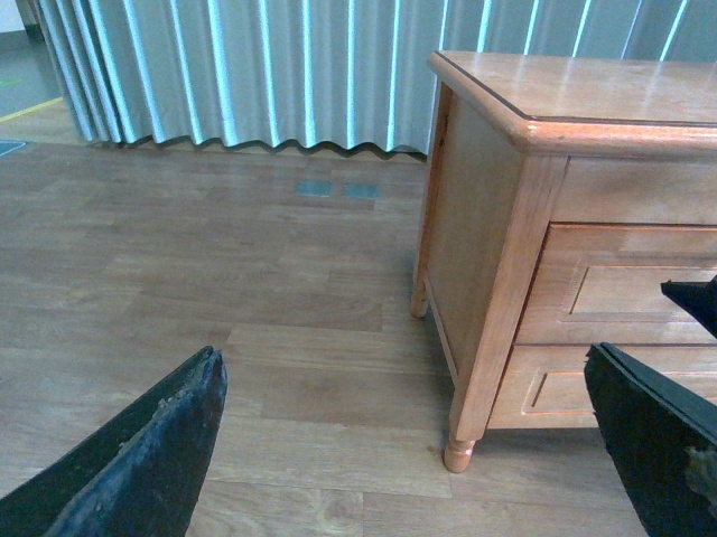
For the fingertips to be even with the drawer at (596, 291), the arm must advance 0.317 m.
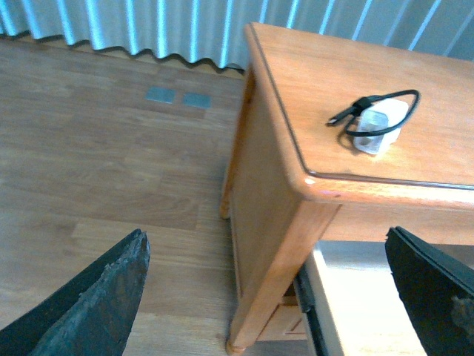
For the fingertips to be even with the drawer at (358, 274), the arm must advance 0.223 m.
